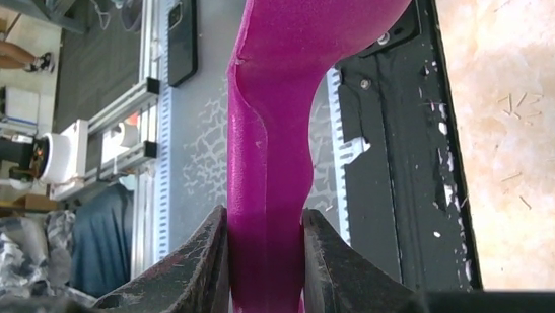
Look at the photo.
What's the depth to point (72, 72)? Tell me briefly.
Around 157.6 inches.
Please report the distance between the lens and point (324, 163). Tell me briefly.
It's roughly 19.0 inches from the lens.
whats closer to the camera point (43, 12) or point (122, 219)
Tell me briefly.
It's point (122, 219).
Could you work out the distance between point (340, 107) and point (72, 72)? Tell me briefly.
Straight line: 160.7 inches.
Estimate, in the real 3D scene, the distance from point (122, 219) to point (324, 163). Tell me briefly.
Around 25.9 inches, point to point.
Checking: how far is point (340, 107) from my camera right now? Tell me briefly.
18.9 inches, roughly.
In terms of distance from the camera, does point (328, 168) exceed point (392, 296)? Write 1 for yes and 0 for no.
1
